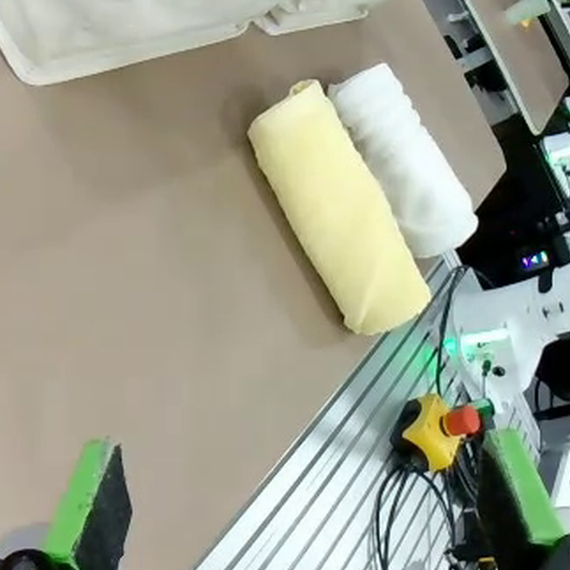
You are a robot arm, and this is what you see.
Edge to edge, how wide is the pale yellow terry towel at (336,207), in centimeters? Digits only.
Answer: 8.1
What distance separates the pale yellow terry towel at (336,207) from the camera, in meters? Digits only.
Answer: 0.517
